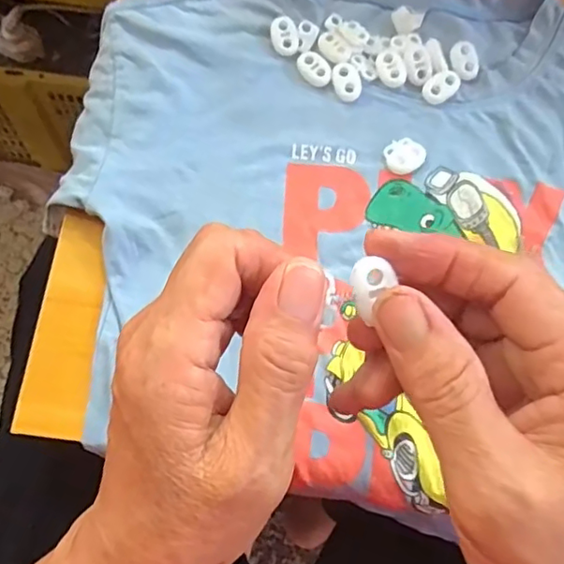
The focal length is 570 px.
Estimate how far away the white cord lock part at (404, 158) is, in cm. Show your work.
Edges: (383, 155), (426, 155)
True size ≈ 2.4 cm
Size in the image = 426 - 383 = 43 px
Distance = focal length × true size / size in the image = 570 × 2.4 / 43 = 31.8 cm
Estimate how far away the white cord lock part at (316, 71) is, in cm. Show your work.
Edges: (314, 51), (314, 86)
True size ≈ 2.0 cm
Size in the image = 86 - 51 = 35 px
Distance = focal length × true size / size in the image = 570 × 2.0 / 35 = 32.6 cm
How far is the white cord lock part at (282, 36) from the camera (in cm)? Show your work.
Edges: (284, 15), (284, 56)
True size ≈ 2.4 cm
Size in the image = 56 - 15 = 41 px
Distance = focal length × true size / size in the image = 570 × 2.4 / 41 = 33.4 cm
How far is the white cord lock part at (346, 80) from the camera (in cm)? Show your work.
Edges: (346, 62), (346, 102)
True size ≈ 2.3 cm
Size in the image = 102 - 62 = 40 px
Distance = focal length × true size / size in the image = 570 × 2.3 / 40 = 32.8 cm
